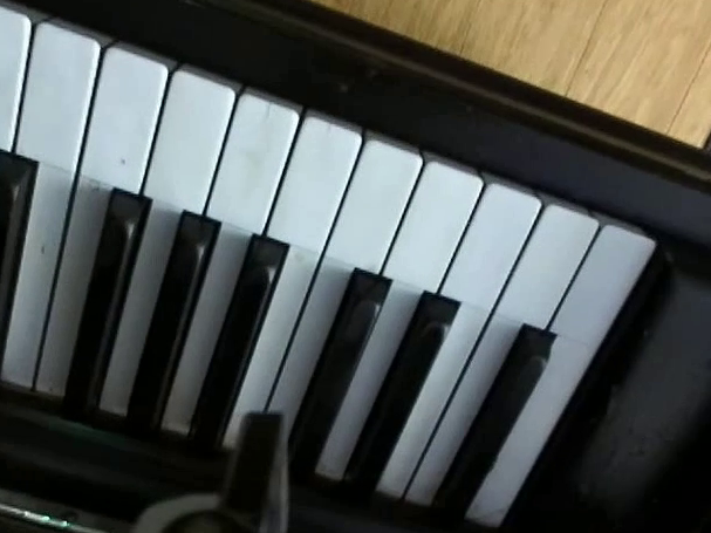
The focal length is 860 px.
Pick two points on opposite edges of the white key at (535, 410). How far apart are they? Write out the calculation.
Real size ≈ 14.1 cm
Edge pixels: (476, 522), (631, 232)
Size in the image = √((631 - 476)² + (522 - 232)²) = 329 px
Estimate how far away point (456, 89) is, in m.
0.321
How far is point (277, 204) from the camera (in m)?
0.319
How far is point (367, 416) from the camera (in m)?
0.359
